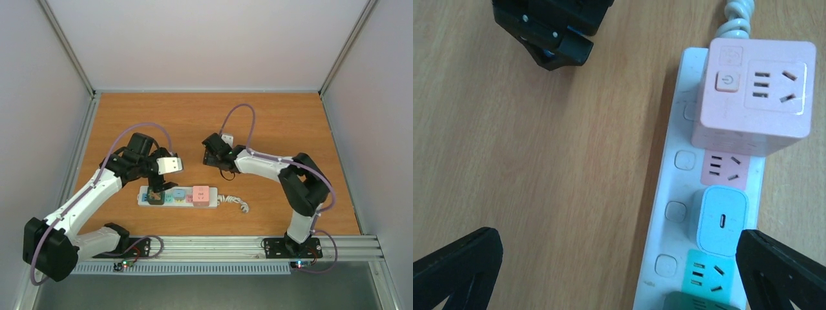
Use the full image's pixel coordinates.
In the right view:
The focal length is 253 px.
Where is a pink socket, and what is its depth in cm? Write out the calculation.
Position in the image: (726, 168)
Endpoints: (702, 167), (747, 173)
Apparent span = √((747 − 702)² + (173 − 167)²) = 45 px
Real span ≈ 3.4 cm
Distance = focal length × real span / apparent span = 253 × 3.4 / 45 = 19.1 cm
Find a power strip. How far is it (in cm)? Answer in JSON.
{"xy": [678, 187], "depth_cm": 20.2}
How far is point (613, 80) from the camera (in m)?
0.266
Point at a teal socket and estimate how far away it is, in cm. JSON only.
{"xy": [703, 274], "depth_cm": 18.6}
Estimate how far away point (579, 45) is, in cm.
17.6
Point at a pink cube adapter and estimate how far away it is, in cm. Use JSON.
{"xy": [755, 97], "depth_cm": 14.6}
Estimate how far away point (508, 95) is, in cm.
29.1
